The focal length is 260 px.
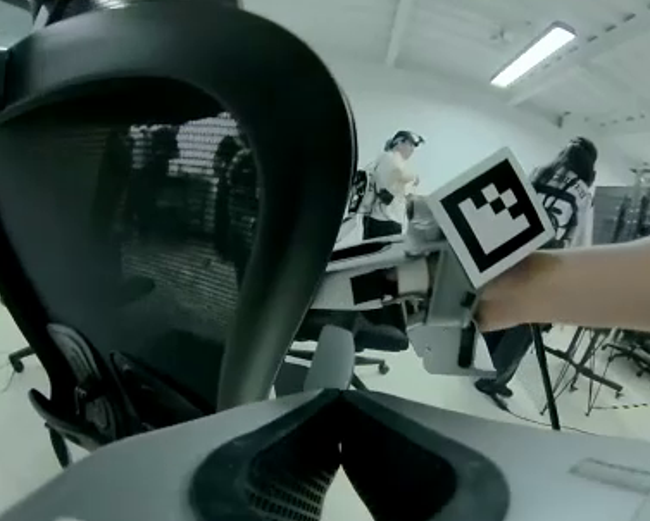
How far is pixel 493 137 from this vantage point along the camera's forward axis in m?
2.86

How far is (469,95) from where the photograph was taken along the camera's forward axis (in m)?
2.78

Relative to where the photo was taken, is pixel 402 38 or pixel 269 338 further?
pixel 402 38

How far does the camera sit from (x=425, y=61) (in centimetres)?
265.0

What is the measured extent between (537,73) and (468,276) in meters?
3.68

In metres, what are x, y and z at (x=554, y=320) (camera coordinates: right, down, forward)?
(0.174, 0.045, 0.155)

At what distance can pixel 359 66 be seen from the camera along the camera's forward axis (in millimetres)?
2857

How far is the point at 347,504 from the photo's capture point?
678 millimetres

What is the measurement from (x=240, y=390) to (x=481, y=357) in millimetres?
194

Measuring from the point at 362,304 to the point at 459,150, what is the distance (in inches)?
139.48

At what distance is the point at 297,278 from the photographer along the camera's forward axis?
13.1 cm

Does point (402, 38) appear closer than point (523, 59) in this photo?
No

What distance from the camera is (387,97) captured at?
9.562ft

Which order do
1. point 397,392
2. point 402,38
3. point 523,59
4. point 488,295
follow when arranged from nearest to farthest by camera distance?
point 488,295, point 397,392, point 523,59, point 402,38

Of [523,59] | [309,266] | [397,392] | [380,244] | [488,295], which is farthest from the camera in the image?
[523,59]

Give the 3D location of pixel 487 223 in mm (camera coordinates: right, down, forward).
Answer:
(96, -22, 138)

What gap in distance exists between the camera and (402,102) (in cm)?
290.7

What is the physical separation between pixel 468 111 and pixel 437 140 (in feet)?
1.98

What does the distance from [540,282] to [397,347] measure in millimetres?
905

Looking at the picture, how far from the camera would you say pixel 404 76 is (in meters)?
2.83

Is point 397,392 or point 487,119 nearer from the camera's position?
point 397,392

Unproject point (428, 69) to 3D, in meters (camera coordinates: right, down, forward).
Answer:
(1.297, -2.449, 2.765)

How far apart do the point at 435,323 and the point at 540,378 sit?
2255mm
